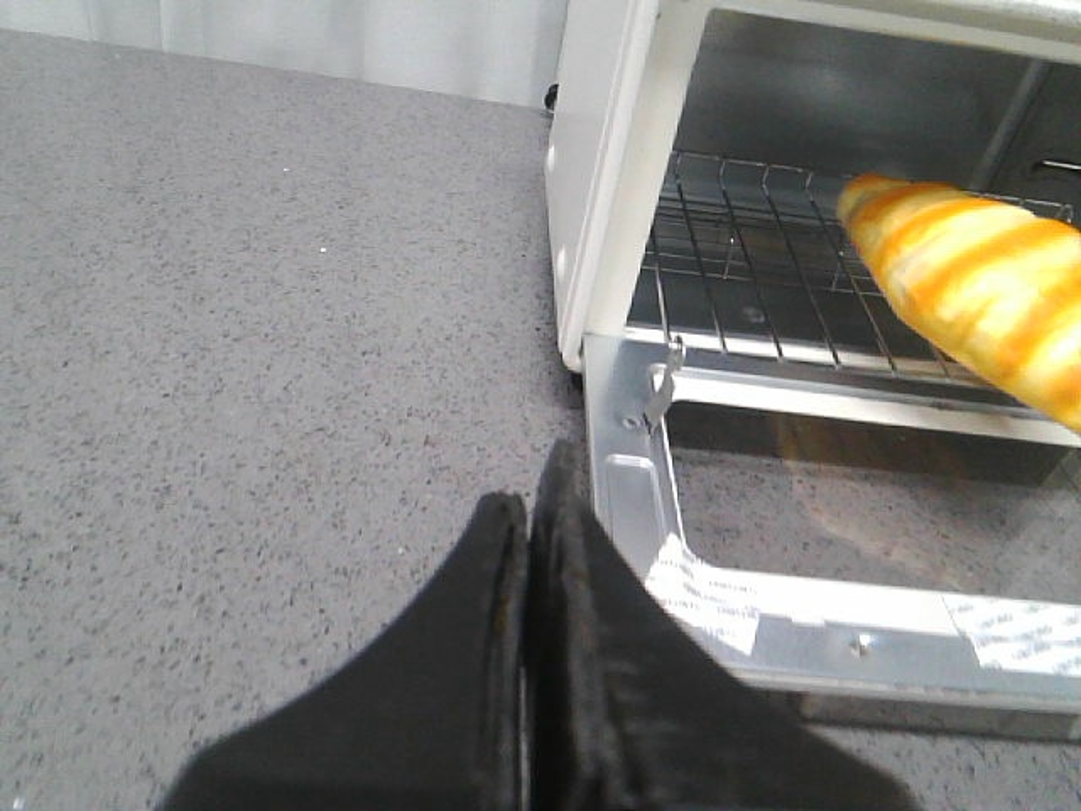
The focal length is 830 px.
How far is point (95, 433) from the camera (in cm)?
33.2
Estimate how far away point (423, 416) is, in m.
0.368
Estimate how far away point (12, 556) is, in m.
0.282
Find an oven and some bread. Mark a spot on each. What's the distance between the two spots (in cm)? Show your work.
Oven: pixel (872, 558), depth ~ 34.0 cm
Bread: pixel (982, 274), depth ~ 31.8 cm
Offset in the image plane ~ 11.8 cm
Depth offset = 34.0 - 31.8 = 2.2 cm
Straight-line distance = sqrt(offset in the image plane**2 + depth offset**2) = sqrt(11.8**2 + 2.2**2) = 12.0 cm
